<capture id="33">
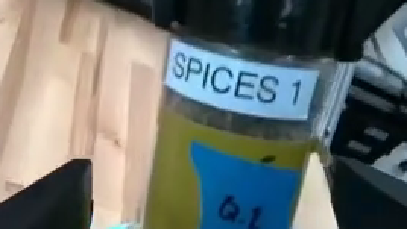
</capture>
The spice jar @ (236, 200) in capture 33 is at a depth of 12.0 cm.
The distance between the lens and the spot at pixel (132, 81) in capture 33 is 54.8 cm.
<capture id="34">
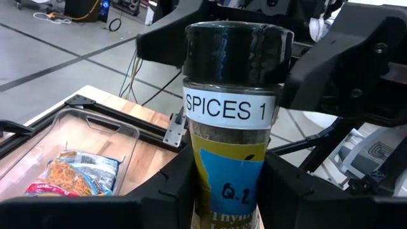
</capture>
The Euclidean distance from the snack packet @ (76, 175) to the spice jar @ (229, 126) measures 38.9 cm.
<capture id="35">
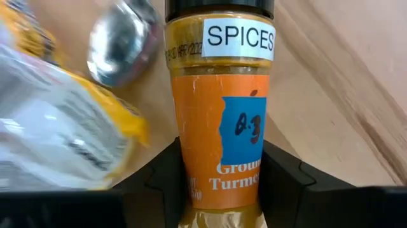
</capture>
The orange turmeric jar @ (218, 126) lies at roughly 7.1 cm from the camera.
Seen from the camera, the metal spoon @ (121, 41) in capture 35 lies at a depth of 11.4 cm.
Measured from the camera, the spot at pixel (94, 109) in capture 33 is 49.2 cm away.
